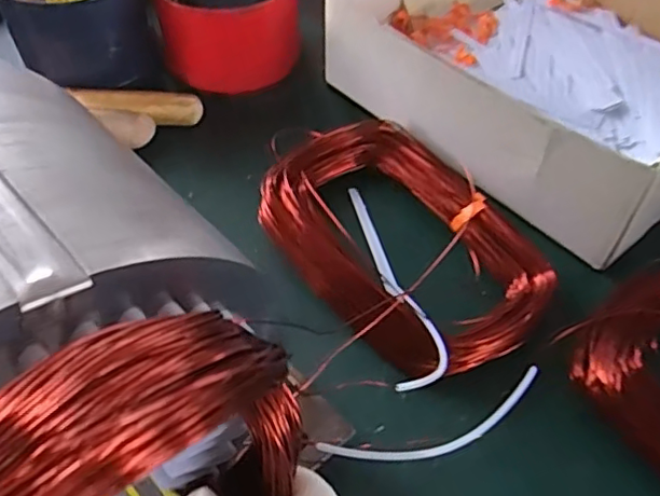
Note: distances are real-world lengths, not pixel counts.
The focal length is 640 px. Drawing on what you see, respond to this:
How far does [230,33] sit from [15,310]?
36.3 cm

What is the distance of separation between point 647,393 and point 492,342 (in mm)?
78

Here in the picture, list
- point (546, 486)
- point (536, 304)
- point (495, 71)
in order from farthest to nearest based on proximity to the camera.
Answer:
point (495, 71) > point (536, 304) > point (546, 486)

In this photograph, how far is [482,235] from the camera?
373mm

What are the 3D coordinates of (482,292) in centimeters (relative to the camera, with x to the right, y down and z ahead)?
(8.7, 2.5, 36.6)

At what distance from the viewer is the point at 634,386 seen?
1.046ft

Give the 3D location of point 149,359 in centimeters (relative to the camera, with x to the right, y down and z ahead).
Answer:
(-3.5, 2.2, 12.6)

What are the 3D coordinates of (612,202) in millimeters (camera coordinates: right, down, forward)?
(148, -24, 338)

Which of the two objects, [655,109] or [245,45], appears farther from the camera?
[245,45]

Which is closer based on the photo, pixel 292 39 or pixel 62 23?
pixel 62 23

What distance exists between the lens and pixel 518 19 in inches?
18.07

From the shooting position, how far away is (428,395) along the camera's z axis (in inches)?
12.74

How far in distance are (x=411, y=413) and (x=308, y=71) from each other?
276 millimetres

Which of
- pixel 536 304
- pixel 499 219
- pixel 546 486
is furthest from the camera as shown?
pixel 499 219

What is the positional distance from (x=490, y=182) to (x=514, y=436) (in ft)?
0.509

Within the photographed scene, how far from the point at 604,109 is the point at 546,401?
0.639 feet

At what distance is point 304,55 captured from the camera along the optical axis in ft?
1.578

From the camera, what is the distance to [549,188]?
1.195ft

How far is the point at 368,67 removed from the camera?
0.453 m

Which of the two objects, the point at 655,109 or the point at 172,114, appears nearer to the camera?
the point at 655,109

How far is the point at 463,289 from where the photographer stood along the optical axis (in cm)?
36.8

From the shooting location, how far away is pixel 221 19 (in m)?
0.435

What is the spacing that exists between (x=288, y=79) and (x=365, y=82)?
0.062m
